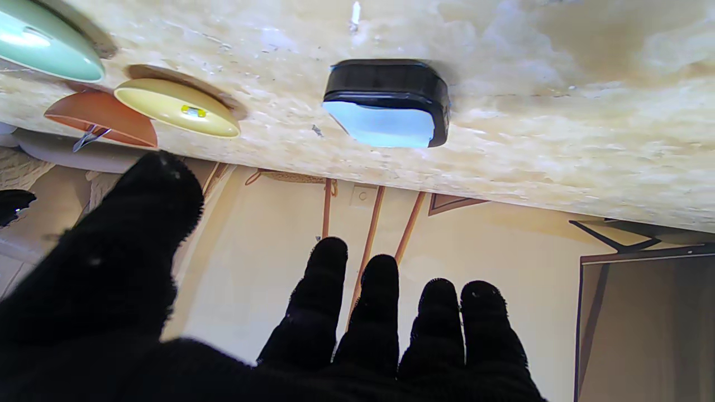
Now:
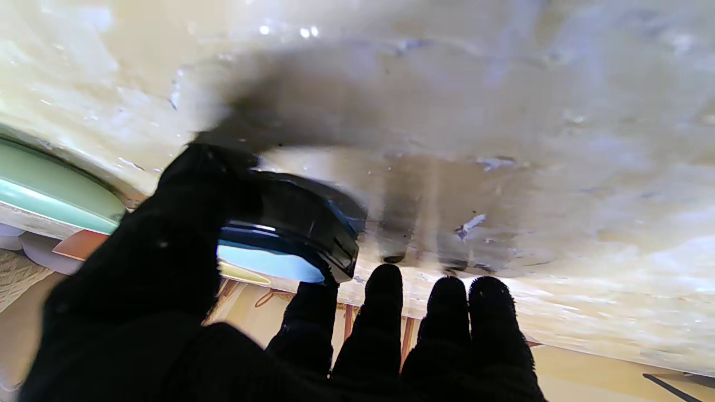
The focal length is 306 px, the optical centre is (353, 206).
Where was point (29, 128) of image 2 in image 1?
out of view
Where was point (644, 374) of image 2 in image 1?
[570, 220]
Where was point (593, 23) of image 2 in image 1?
out of view
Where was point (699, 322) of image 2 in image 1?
[569, 131]
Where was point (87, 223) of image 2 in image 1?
[62, 70]
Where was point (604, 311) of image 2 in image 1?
[501, 130]
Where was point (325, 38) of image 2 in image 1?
out of view
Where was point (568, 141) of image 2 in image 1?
out of view
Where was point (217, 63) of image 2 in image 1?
out of view
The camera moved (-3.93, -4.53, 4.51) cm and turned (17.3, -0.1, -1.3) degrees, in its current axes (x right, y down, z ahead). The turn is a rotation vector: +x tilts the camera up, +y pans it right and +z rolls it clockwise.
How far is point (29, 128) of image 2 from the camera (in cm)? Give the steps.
Same point in image 1: out of view, so can't triangulate
Depth ≈ 11.7 cm
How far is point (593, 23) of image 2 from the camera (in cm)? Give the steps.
Same point in image 1: out of view, so can't triangulate
Depth ≈ 4.0 cm
